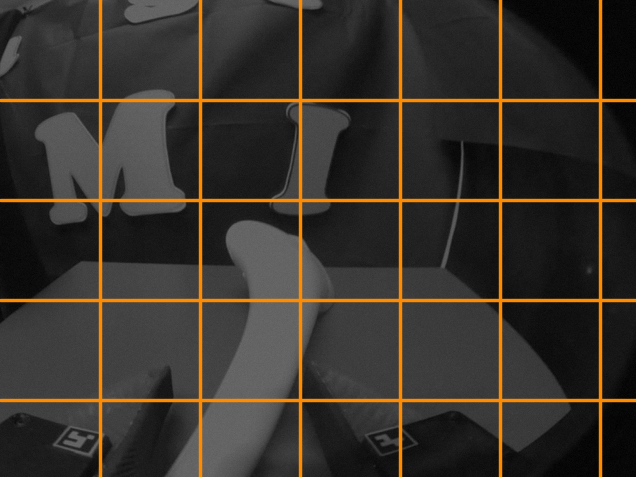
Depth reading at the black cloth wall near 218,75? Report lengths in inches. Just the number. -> 19.3
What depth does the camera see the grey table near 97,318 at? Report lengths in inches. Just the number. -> 7.3
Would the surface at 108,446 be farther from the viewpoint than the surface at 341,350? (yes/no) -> No
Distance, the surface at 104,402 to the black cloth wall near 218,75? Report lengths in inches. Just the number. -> 25.7
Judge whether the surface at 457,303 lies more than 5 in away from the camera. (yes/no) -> Yes
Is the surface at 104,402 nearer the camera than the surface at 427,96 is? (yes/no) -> Yes
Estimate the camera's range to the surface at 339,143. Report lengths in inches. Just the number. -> 25.2
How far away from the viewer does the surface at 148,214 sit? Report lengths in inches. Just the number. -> 21.1
